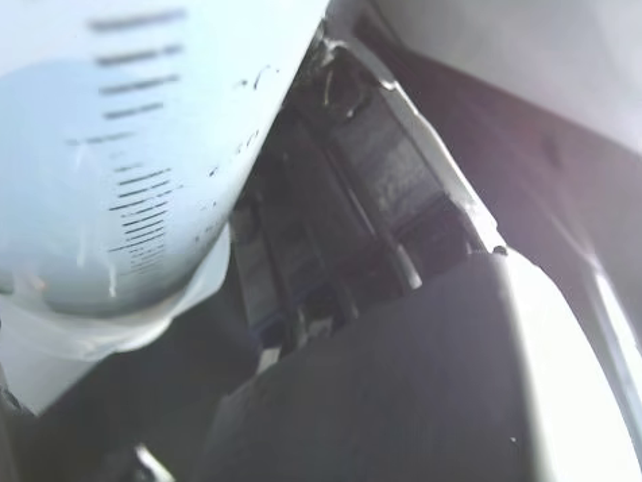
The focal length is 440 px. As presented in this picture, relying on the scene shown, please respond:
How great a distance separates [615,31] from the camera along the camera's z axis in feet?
1.21

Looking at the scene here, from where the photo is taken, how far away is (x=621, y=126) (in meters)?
0.43

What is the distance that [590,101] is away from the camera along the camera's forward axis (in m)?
0.43

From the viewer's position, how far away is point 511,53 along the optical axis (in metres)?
0.44

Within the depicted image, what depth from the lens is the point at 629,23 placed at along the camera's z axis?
0.36 meters
